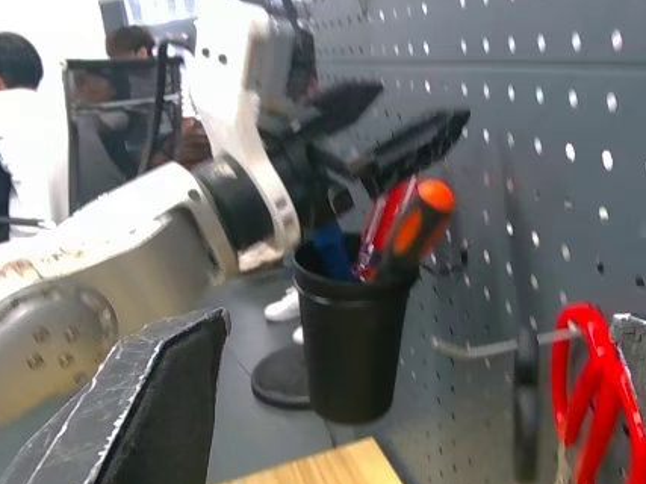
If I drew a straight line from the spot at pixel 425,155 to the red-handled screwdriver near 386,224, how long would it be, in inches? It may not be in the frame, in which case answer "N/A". About 2.4 in apart.
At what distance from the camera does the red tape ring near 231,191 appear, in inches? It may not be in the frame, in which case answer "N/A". N/A
